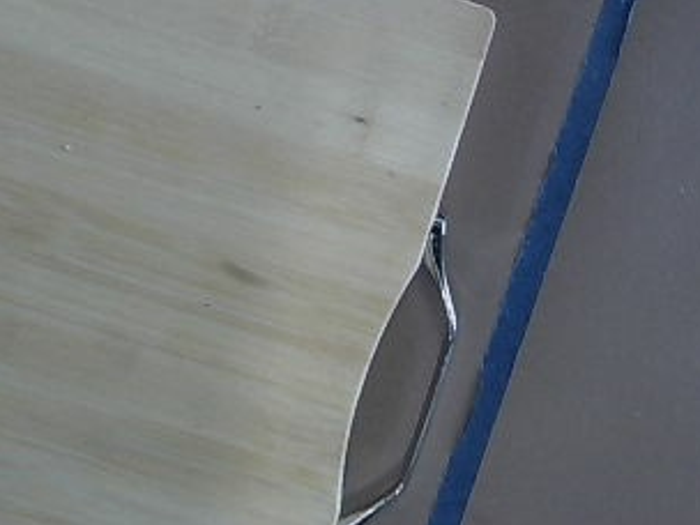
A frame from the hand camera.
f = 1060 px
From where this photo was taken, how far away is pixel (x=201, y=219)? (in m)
Close to 0.327 m.
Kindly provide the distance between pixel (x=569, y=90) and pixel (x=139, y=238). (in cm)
Close to 14.1 cm.
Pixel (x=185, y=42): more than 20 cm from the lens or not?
Yep
